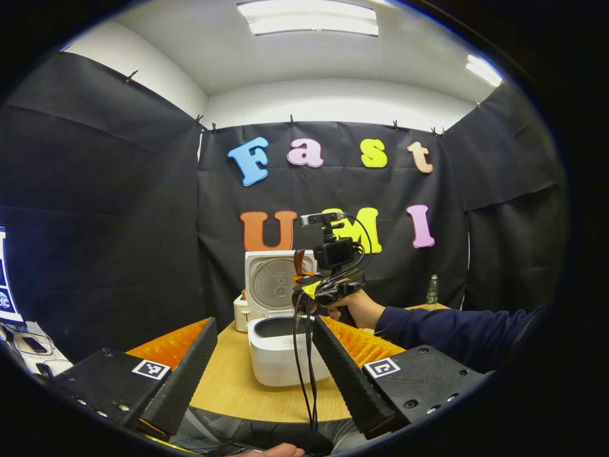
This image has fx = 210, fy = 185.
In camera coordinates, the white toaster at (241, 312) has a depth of 68.1 centimeters.
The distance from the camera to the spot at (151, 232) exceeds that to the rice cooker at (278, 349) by 35.6 centimeters.
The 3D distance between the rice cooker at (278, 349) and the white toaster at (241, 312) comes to 41.2 centimeters.
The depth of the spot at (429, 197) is 113.1 centimeters.
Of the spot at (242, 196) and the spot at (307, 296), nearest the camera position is the spot at (307, 296).
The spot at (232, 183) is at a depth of 107.1 centimeters.
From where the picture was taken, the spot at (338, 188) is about 114.1 centimeters away.
